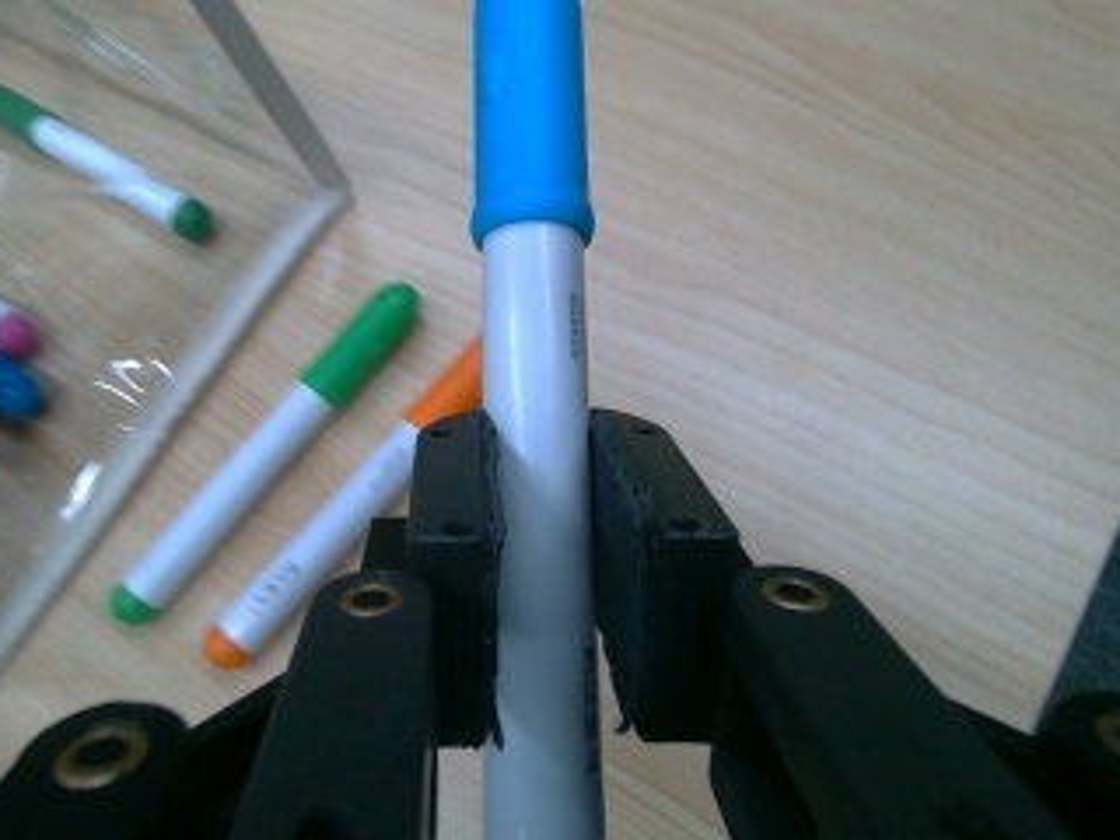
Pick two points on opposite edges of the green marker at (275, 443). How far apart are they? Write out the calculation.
Physical size ≈ 13.5 cm
Endpoints: (119, 619), (412, 290)
Size in pixels = √((412 − 119)² + (619 − 290)²) = 441 px
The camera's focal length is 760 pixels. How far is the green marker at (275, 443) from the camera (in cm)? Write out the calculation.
Distance from the camera = focal length × physical size / size in pixels = 760 × 13.5 / 441 = 23.3 cm
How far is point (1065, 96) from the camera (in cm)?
25.5
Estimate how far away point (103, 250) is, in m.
0.288
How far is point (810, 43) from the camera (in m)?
0.278
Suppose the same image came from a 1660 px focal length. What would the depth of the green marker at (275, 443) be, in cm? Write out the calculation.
Distance from the camera = focal length × physical size / size in pixels = 1660 × 13.5 / 441 = 50.8 cm
